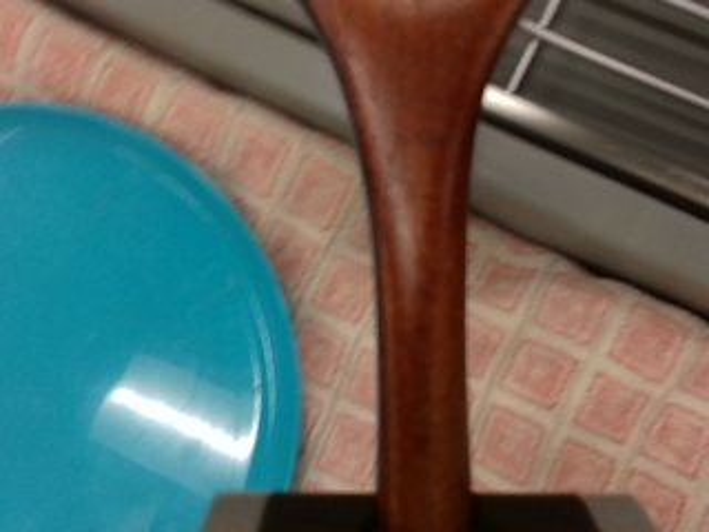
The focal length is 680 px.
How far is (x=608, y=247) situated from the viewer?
18.2 centimetres

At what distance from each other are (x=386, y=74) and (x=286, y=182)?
0.407 feet

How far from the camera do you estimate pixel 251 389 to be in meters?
0.205

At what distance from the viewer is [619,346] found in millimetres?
193

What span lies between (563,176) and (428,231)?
0.111 m

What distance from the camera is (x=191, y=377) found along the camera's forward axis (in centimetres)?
20.8

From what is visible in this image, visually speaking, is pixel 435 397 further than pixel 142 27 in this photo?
No

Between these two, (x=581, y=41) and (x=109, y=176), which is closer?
(x=109, y=176)

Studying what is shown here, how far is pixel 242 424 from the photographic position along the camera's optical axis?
205 mm

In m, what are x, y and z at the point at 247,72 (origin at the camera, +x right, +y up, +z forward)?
(-0.034, 0.055, 0.194)

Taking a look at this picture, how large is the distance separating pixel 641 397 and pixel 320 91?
0.413 ft

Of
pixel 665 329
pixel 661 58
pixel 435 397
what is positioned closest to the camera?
pixel 435 397

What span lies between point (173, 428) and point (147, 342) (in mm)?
28

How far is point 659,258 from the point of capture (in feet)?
0.584

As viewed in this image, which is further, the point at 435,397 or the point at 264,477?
the point at 264,477

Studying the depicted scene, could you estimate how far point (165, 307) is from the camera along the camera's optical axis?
0.209 metres

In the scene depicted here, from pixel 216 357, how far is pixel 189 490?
0.134 feet

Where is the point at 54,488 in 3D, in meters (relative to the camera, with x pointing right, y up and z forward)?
(-0.097, -0.069, 0.211)

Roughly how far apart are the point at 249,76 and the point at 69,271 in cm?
8.3

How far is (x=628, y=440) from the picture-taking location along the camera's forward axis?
0.197 metres

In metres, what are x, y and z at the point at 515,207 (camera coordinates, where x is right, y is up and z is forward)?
(0.041, 0.016, 0.188)

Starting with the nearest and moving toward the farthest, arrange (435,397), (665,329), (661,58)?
1. (435,397)
2. (665,329)
3. (661,58)

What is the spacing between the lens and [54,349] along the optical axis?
212 mm
